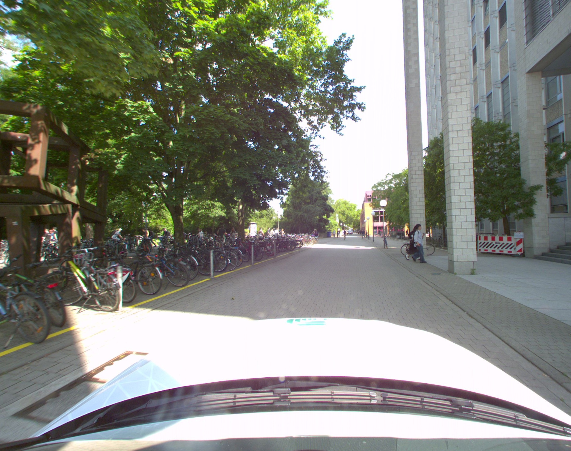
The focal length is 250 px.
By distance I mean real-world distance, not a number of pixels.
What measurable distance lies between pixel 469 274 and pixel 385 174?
47.3m

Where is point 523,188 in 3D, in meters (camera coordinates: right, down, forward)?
(11.92, -1.85, 11.66)

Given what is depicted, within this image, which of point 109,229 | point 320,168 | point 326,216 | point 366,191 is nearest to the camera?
point 320,168

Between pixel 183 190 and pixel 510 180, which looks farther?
pixel 510 180

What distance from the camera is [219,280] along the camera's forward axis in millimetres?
7298

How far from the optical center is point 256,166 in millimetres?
10491

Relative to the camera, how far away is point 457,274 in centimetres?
728

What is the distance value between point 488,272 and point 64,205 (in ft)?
44.6

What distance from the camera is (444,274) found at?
7350mm

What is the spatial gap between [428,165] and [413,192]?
497 centimetres

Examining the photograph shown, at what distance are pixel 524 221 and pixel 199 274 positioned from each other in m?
15.1

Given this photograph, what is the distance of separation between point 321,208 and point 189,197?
38054mm

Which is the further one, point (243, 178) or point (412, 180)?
point (412, 180)

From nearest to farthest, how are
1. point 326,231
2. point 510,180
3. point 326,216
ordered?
1. point 510,180
2. point 326,216
3. point 326,231

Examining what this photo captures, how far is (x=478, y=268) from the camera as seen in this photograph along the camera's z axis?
8.22 m

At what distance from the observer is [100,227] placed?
10.8 meters

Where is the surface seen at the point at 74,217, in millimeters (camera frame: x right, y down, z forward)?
(-6919, -274, 8854)

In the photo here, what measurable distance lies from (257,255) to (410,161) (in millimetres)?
9186

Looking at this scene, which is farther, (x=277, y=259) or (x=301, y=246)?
(x=301, y=246)

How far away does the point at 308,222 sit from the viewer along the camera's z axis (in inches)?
1694

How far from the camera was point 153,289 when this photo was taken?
248 inches

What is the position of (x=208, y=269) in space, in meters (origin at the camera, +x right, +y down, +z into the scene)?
(-2.74, 1.57, 9.34)

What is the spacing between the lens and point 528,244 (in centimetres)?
1150
